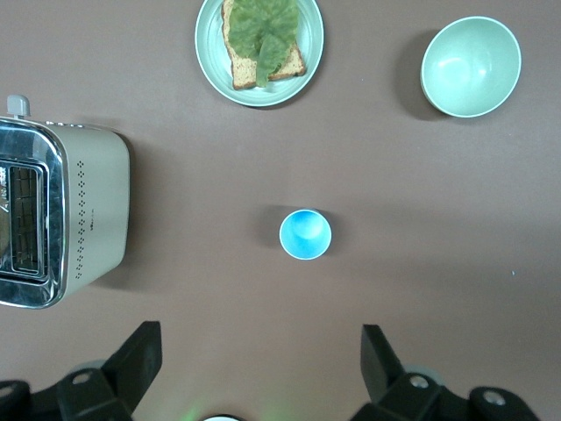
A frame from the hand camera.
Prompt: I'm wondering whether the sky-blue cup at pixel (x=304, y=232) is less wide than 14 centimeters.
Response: yes

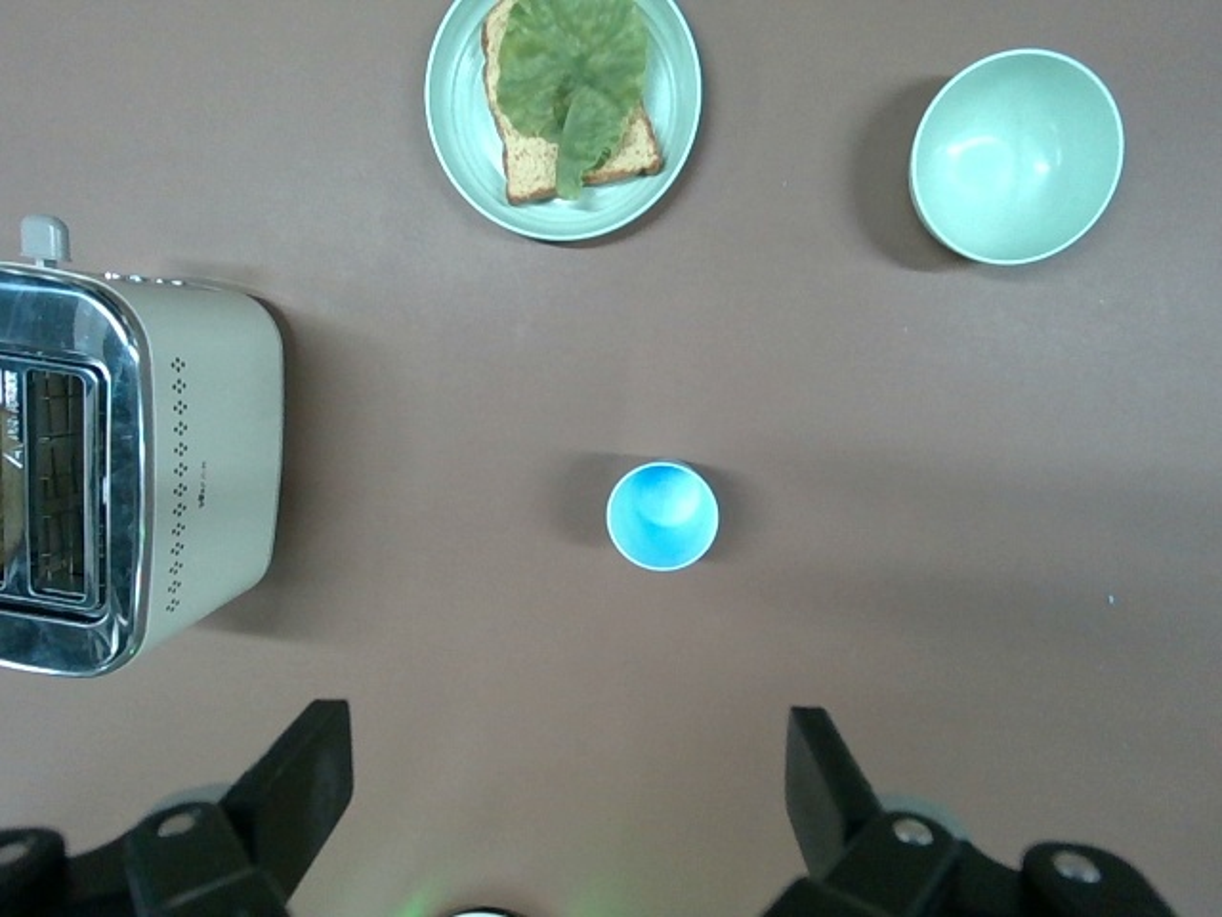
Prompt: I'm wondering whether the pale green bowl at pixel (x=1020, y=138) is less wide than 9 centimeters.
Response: no

